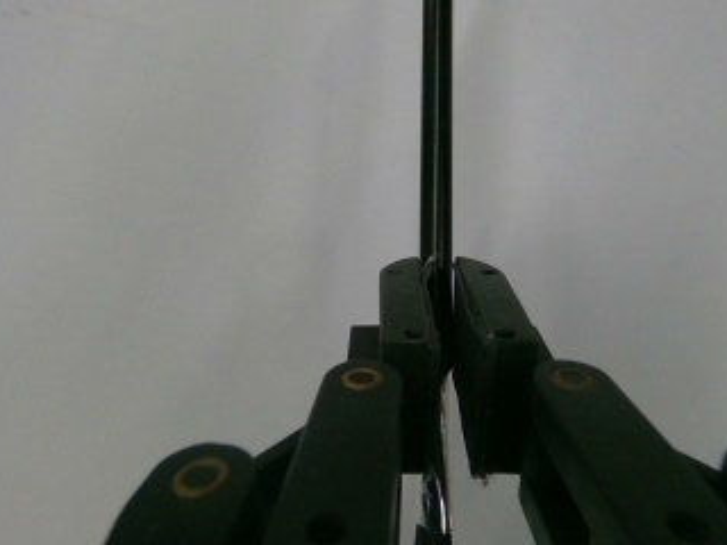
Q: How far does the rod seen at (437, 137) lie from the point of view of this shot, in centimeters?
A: 9.4 cm or so.
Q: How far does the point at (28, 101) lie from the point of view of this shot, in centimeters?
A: 19.1 cm or so.
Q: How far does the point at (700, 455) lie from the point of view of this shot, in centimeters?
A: 13.8 cm or so.
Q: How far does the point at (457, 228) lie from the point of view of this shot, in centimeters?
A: 15.8 cm or so.
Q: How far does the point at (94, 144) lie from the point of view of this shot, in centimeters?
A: 18.4 cm or so.
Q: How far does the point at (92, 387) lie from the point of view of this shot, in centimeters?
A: 17.2 cm or so.
